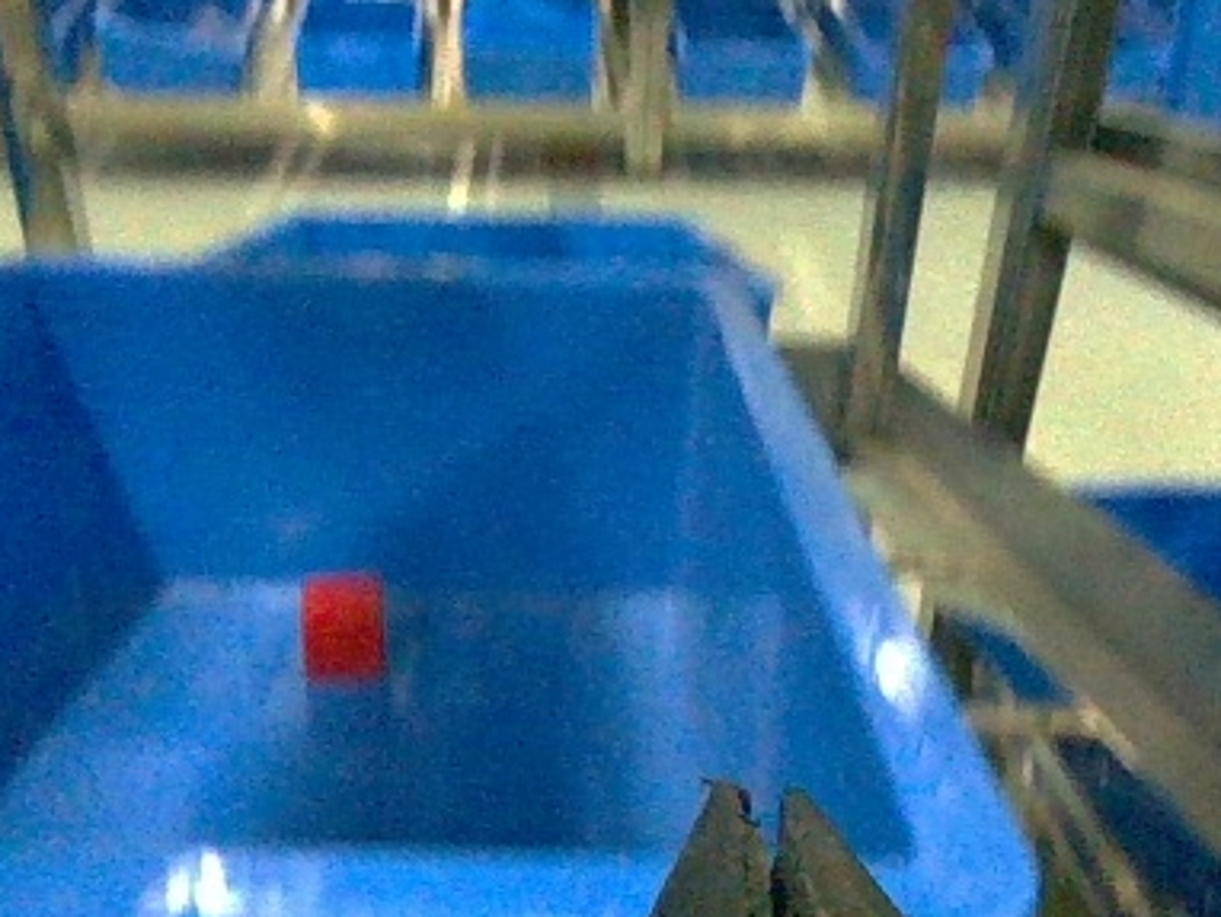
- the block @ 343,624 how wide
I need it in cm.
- From the image, the width of the block @ 343,624 is estimated at 3.6 cm.
